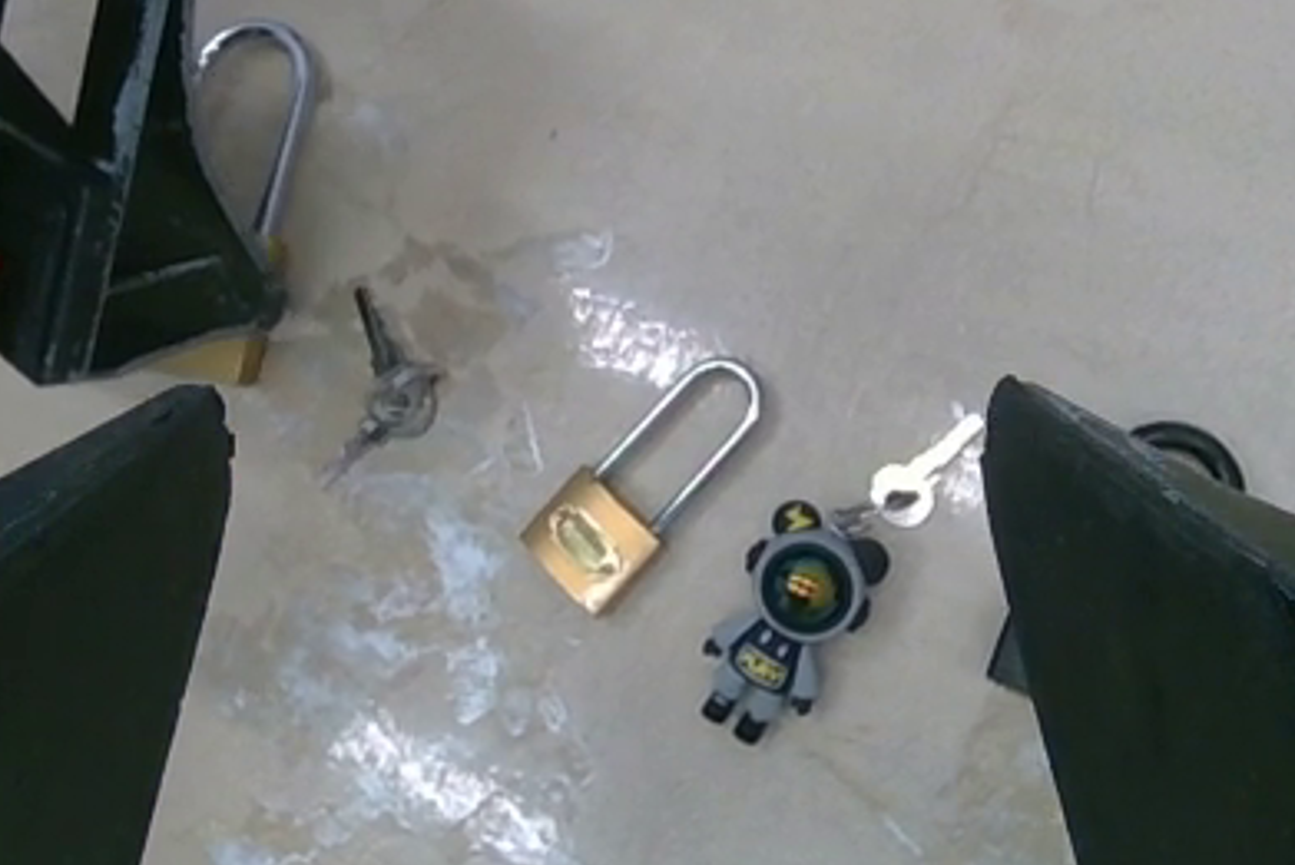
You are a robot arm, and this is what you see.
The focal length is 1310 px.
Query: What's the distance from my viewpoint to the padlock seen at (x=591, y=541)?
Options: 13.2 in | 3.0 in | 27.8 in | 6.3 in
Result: 13.2 in
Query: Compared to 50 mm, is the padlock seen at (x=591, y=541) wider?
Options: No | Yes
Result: No
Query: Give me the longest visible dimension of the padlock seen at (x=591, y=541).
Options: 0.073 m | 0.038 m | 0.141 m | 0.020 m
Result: 0.073 m
